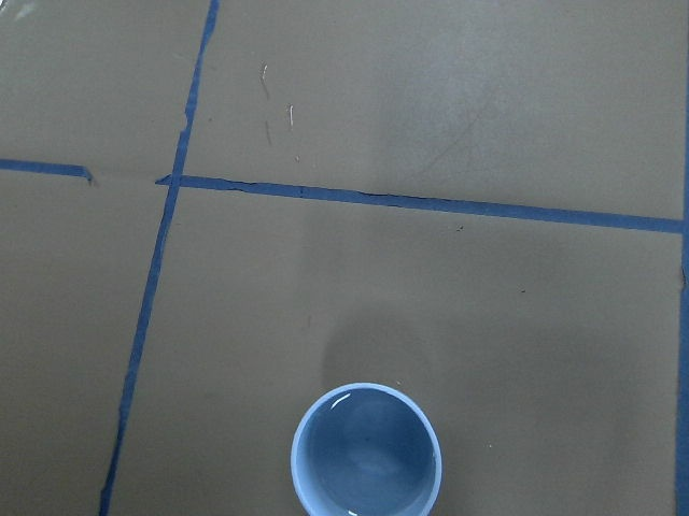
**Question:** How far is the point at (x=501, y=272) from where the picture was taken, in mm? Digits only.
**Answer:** 368

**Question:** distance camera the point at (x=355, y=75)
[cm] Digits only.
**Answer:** 41.7

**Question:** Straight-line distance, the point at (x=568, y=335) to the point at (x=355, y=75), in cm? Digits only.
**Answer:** 26.4

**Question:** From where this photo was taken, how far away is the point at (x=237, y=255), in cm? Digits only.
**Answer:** 40.3

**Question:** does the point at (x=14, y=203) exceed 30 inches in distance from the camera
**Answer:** No

